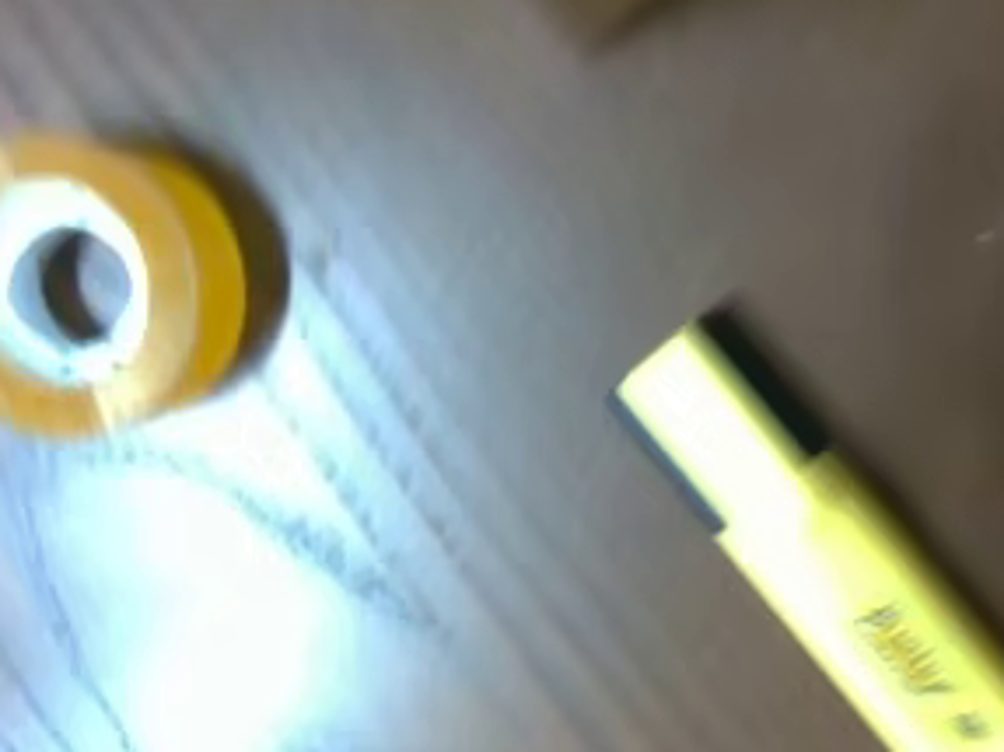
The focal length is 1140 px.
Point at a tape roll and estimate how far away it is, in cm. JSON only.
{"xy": [75, 379], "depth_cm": 20.9}
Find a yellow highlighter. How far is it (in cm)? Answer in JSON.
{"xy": [813, 540], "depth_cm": 20.7}
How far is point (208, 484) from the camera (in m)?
0.227
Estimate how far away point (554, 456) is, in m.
0.220
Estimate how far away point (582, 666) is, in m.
0.229
